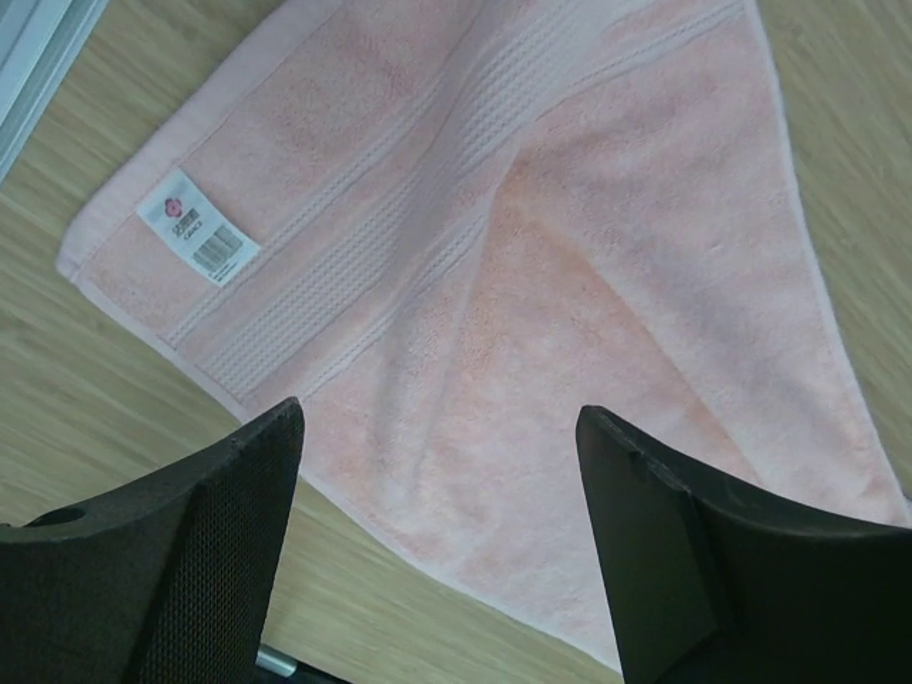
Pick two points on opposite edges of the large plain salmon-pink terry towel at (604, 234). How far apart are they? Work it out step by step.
Actual size ≈ 32.7 cm
Opposite edges: (362, 524), (764, 43)
Size in the image = √((764 - 362)² + (524 - 43)²) = 627 px
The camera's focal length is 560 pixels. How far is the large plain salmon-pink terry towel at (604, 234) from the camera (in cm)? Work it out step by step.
Distance from the camera = focal length × actual size / size in the image = 560 × 32.7 / 627 = 29.2 cm
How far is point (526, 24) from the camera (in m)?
0.245
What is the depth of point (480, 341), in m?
0.298
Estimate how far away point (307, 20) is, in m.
0.235
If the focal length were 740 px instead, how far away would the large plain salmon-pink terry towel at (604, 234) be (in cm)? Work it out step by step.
Distance from the camera = focal length × actual size / size in the image = 740 × 32.7 / 627 = 38.6 cm
